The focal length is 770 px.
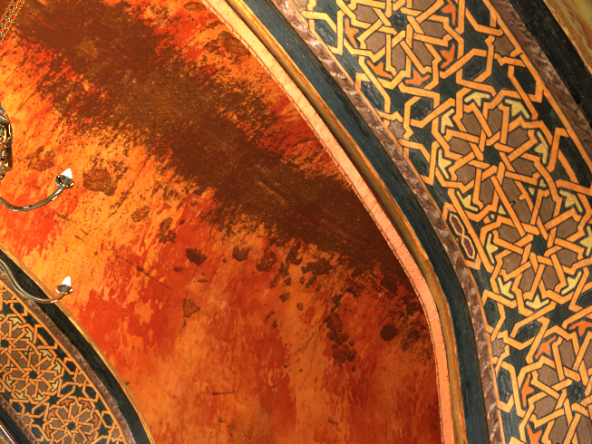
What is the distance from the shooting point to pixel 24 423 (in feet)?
17.3

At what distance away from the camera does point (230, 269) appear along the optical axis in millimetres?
5578

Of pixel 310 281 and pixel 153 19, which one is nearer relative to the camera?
pixel 153 19

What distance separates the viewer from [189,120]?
5.25 metres

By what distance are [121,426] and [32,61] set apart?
86.6 inches

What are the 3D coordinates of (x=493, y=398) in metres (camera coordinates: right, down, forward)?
(0.78, 0.69, 2.91)

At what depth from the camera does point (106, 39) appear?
491 centimetres

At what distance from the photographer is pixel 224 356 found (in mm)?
5324

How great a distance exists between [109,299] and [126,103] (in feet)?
3.98

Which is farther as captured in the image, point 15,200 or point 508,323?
point 15,200

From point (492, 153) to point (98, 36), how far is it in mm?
2706

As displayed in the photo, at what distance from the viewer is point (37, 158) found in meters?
4.96

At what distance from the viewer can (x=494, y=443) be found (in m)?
2.79

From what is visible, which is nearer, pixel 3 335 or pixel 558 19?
pixel 558 19

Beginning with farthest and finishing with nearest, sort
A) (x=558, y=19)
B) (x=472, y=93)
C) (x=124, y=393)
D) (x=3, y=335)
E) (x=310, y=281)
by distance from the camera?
1. (x=310, y=281)
2. (x=3, y=335)
3. (x=124, y=393)
4. (x=472, y=93)
5. (x=558, y=19)

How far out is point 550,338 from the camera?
2.83 metres

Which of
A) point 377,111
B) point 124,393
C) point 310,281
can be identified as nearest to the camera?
point 377,111

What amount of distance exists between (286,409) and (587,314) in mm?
3072

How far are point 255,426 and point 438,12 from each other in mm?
3089

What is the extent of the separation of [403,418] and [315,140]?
2.44m

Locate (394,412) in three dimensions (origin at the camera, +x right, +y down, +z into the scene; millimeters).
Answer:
(823, 1549, 6186)

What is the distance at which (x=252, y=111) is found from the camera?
5.26 meters

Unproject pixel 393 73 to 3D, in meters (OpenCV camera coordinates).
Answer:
(0.41, -0.64, 3.37)
